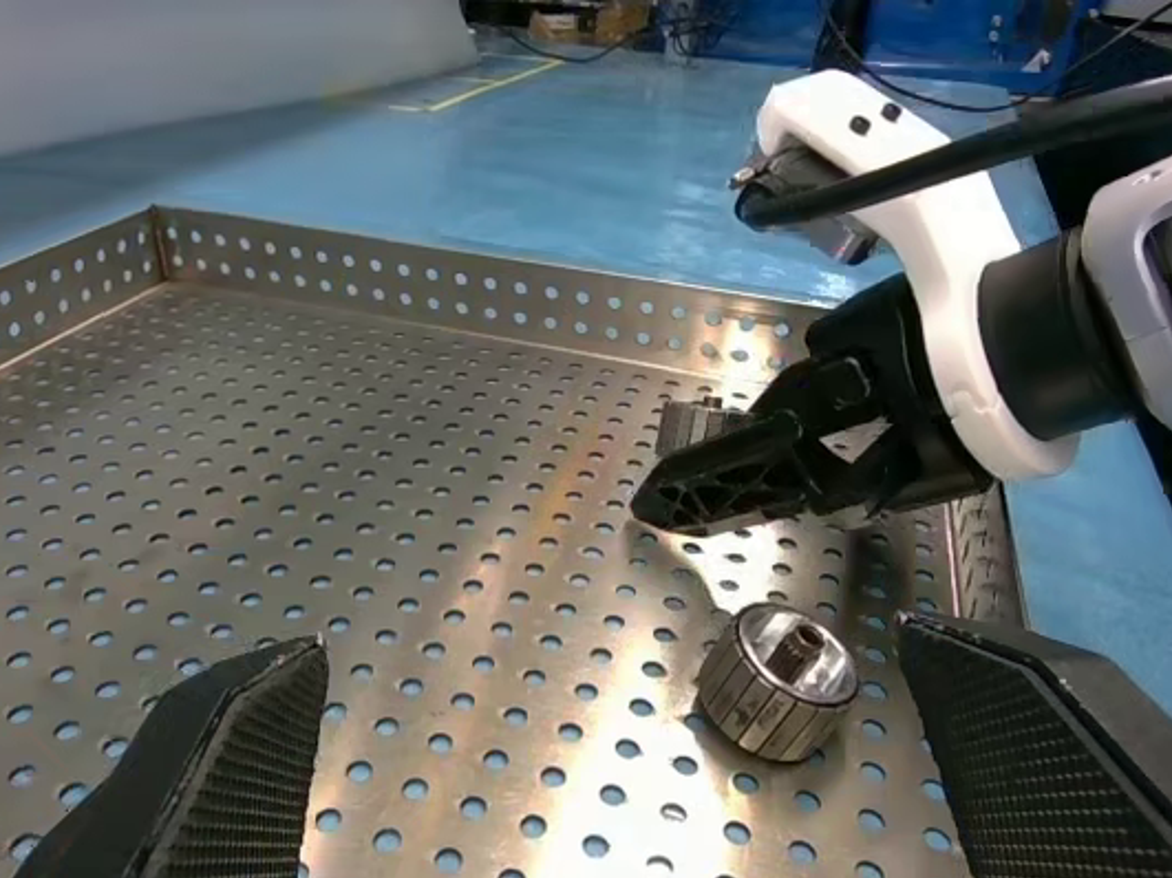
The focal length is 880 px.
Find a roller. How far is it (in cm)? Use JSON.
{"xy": [773, 678], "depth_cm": 21.0}
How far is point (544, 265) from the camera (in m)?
0.387
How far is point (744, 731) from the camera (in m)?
0.213
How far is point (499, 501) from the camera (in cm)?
29.5
